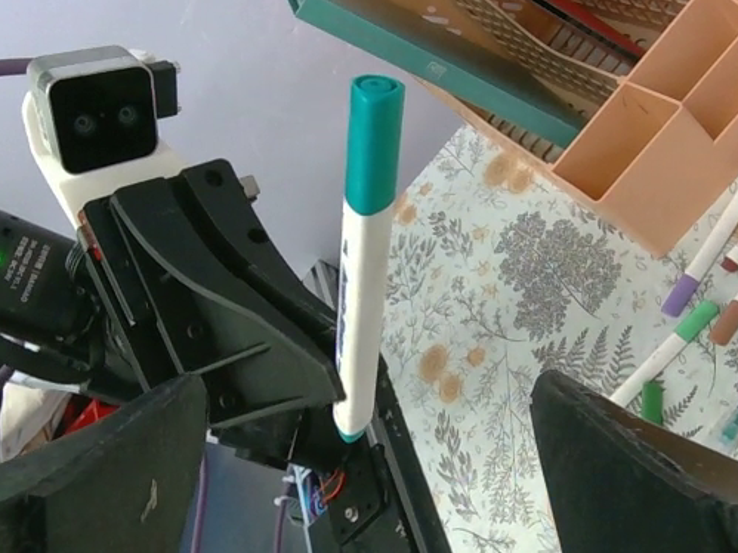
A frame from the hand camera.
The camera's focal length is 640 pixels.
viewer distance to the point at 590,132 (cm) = 47.7
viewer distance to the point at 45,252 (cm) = 30.4
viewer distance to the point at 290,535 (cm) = 68.4
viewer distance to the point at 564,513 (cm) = 12.2
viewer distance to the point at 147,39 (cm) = 69.4
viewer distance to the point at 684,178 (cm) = 44.9
